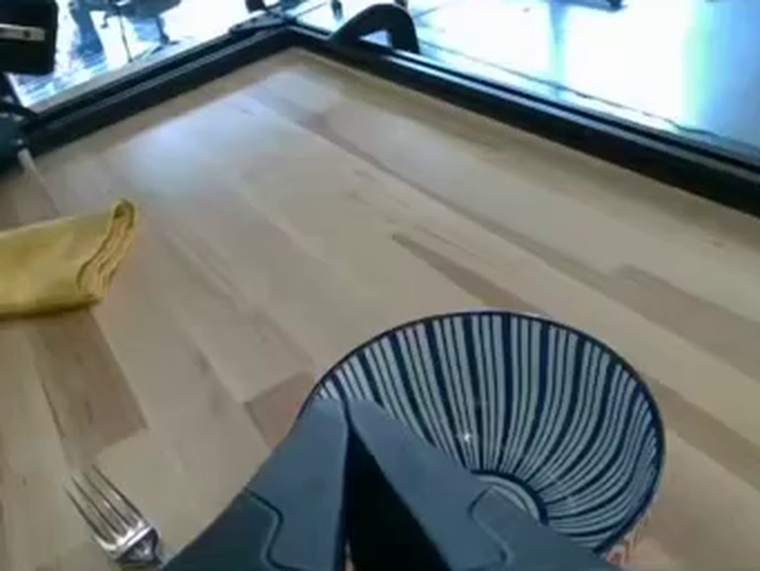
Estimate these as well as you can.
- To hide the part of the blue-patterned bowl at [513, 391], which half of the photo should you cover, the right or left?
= right
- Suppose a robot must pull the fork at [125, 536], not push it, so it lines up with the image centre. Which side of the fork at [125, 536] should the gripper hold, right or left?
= right
